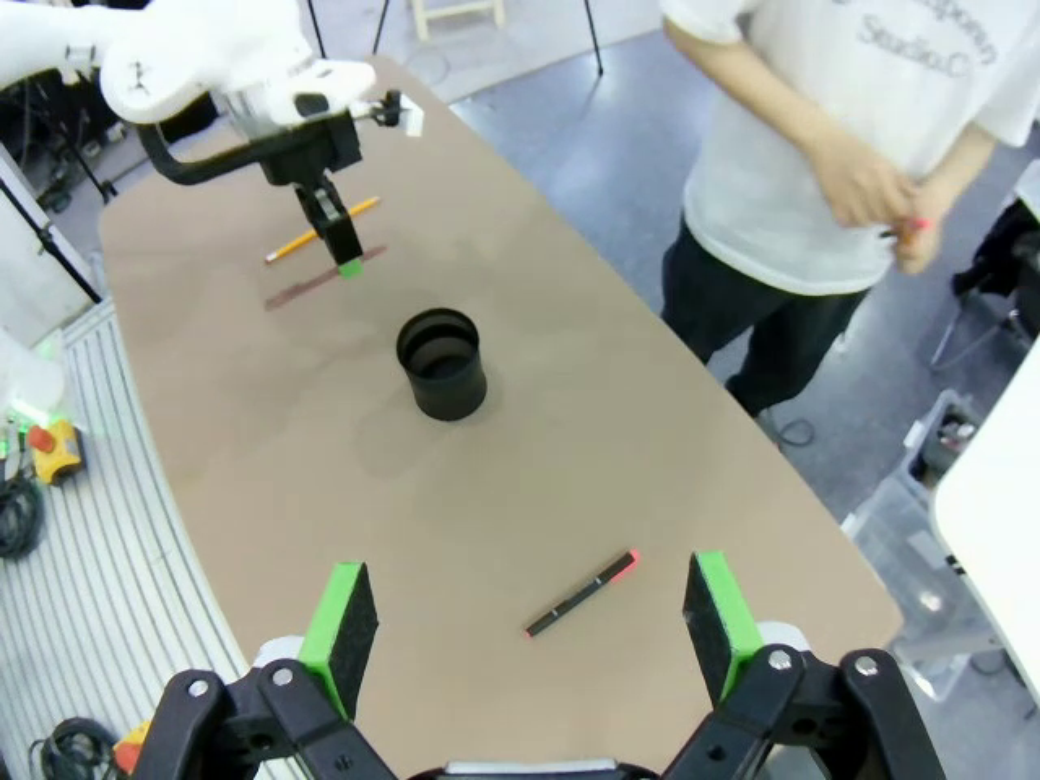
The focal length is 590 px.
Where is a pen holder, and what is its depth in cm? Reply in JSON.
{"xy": [439, 342], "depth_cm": 60.8}
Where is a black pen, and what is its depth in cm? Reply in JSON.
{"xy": [629, 559], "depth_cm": 56.2}
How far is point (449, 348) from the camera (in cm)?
61.6
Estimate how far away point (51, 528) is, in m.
0.722
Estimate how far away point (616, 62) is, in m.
2.373
